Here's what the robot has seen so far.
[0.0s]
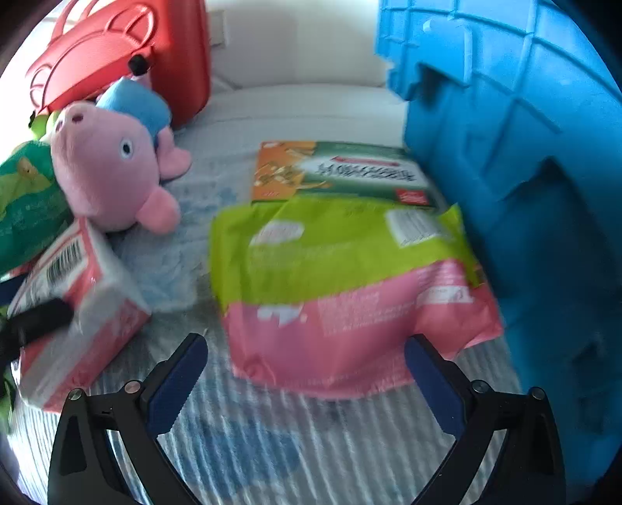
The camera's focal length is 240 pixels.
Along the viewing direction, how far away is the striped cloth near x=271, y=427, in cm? approx. 10 centimetres
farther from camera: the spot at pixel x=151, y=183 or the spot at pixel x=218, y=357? the spot at pixel x=151, y=183
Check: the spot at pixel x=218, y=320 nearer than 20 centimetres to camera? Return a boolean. true
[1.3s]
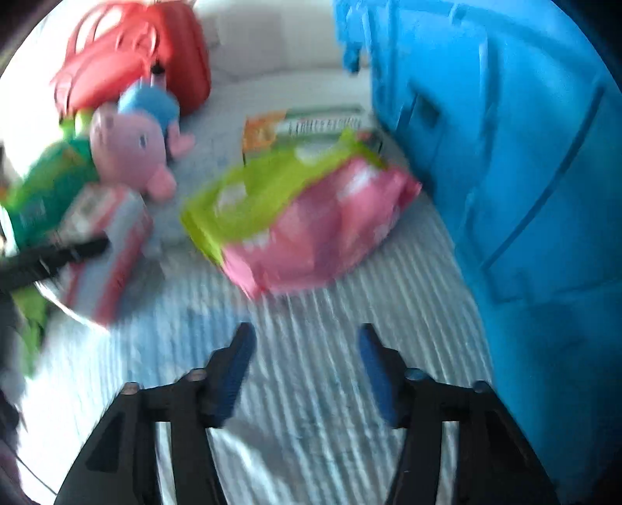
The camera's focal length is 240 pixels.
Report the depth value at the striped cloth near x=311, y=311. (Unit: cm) approx. 15 centimetres
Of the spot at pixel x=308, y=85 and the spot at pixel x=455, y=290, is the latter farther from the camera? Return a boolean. false
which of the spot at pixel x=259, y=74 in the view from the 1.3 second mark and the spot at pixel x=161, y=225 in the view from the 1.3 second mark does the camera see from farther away the spot at pixel x=259, y=74 in the view from the 1.3 second mark
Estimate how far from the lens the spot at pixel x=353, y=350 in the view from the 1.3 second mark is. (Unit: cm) approx. 14 centimetres
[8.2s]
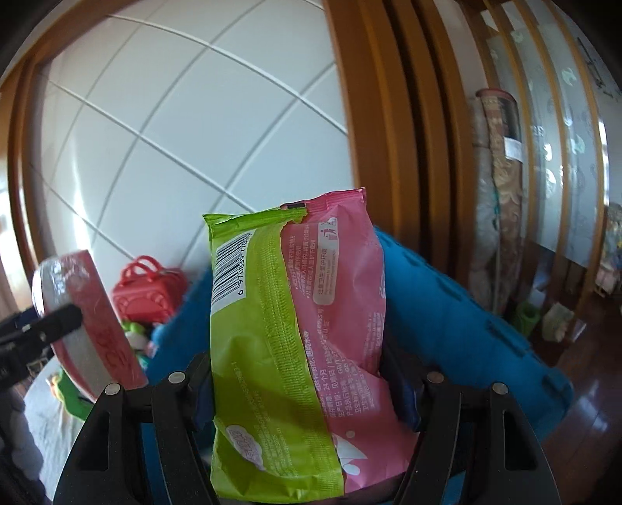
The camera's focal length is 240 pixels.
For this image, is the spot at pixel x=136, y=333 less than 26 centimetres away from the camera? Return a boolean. false
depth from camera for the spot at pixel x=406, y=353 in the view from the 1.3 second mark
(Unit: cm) approx. 14 centimetres
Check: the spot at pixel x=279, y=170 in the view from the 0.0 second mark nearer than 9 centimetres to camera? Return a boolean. false
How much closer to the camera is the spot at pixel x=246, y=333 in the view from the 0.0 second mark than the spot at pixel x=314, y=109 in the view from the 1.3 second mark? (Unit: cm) 15 centimetres
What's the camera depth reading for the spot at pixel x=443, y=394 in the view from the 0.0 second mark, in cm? approx. 7 centimetres
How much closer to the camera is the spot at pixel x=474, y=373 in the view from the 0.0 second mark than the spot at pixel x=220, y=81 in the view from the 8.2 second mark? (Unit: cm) 48 centimetres
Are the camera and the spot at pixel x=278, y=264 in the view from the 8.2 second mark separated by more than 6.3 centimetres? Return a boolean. true
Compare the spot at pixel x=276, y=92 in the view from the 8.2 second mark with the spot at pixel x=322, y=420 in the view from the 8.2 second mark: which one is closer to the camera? the spot at pixel x=322, y=420 in the view from the 8.2 second mark
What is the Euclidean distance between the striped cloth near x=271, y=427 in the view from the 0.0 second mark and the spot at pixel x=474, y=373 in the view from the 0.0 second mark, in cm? approx. 13 centimetres
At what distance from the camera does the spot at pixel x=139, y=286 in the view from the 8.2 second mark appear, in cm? approx. 62 centimetres
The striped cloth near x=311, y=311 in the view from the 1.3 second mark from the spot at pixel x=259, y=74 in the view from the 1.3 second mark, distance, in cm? approx. 51 centimetres
